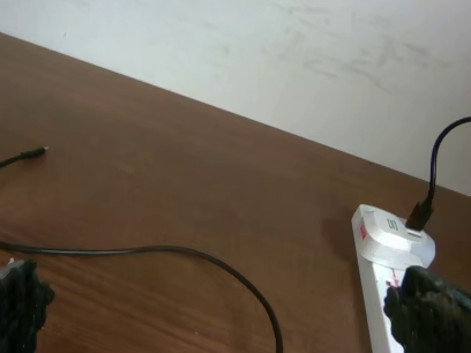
**Question:** Check: the white adapter at (394, 248) lies to the left of the end effector? Yes or no?
**Answer:** no

**Question:** how far ahead along the gripper direction is the white adapter at (394, 248)
**Answer:** 20.4 centimetres

